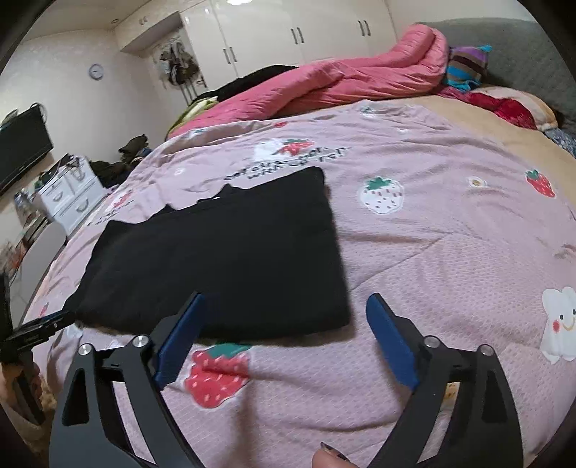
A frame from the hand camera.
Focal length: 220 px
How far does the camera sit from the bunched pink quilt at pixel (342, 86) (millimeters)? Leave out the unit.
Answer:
777
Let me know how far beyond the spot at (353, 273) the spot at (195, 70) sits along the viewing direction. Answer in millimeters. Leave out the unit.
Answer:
2012
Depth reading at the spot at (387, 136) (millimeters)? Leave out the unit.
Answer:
375
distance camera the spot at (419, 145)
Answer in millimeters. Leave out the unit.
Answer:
303
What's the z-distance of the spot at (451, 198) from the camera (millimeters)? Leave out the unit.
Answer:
205
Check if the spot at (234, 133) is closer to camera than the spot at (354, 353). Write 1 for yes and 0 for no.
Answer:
0
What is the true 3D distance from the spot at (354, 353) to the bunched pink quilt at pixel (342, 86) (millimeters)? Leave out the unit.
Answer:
998
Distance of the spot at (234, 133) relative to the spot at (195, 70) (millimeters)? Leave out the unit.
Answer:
2653
